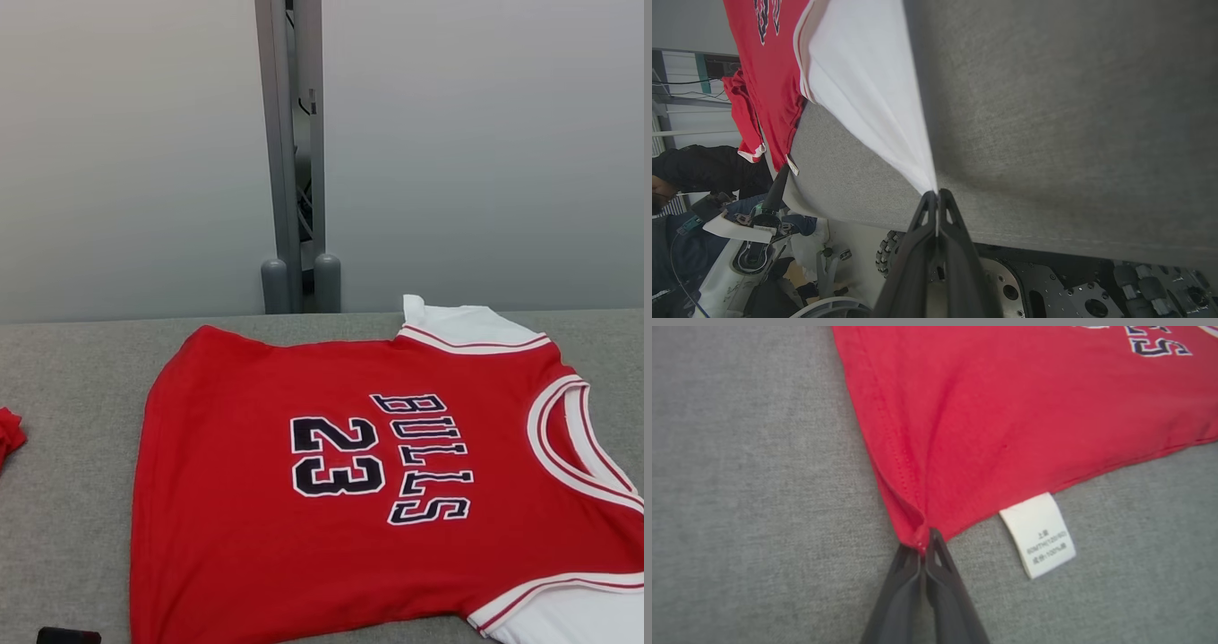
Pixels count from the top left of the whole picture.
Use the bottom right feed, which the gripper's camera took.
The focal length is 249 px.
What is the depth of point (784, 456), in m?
0.10
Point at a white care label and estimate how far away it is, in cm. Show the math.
Position in the image: (1038, 535)
Edges: (1024, 501), (1055, 568)
Span in the image = √((1055 − 1024)² + (568 − 501)²) = 74 px
True span ≈ 3.1 cm
Distance from the camera = focal length × true span / span in the image = 249 × 3.1 / 74 = 10.4 cm
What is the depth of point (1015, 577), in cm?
9.9
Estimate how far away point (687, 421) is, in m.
0.10
